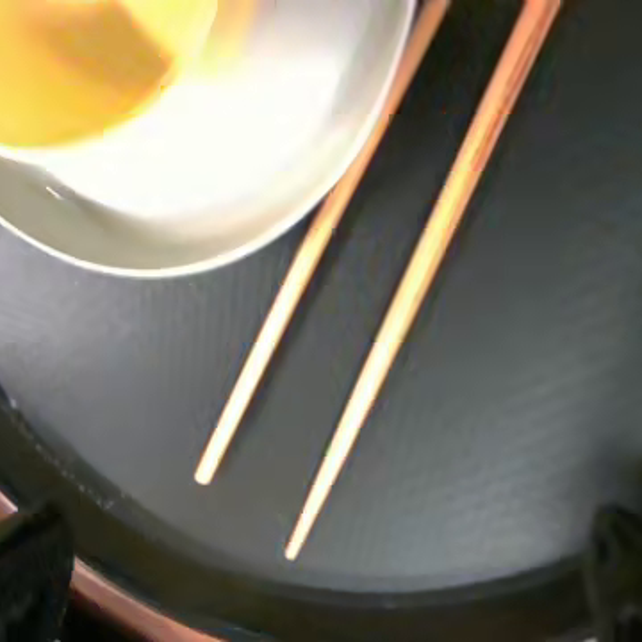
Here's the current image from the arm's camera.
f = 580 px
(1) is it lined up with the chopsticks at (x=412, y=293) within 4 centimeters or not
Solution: Yes.
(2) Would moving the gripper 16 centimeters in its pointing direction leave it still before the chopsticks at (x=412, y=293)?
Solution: No.
